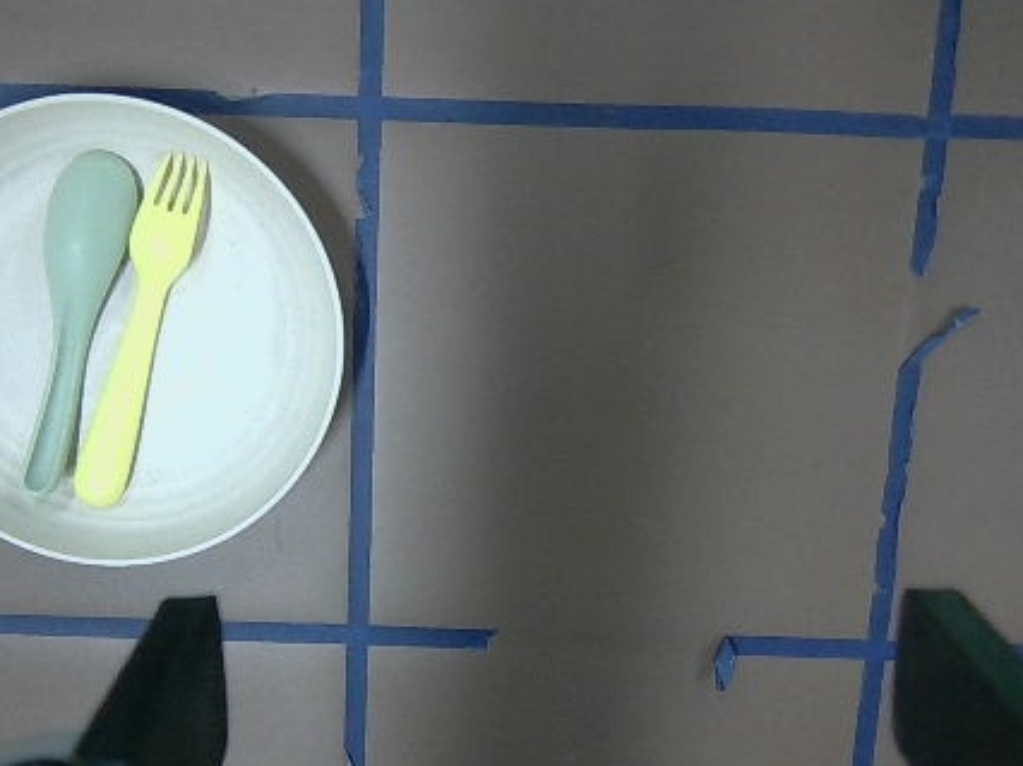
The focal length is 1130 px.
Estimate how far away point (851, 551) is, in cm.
50.9
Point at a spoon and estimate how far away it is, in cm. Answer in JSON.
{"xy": [90, 210], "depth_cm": 46.2}
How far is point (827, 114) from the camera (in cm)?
47.0
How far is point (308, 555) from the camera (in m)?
0.51
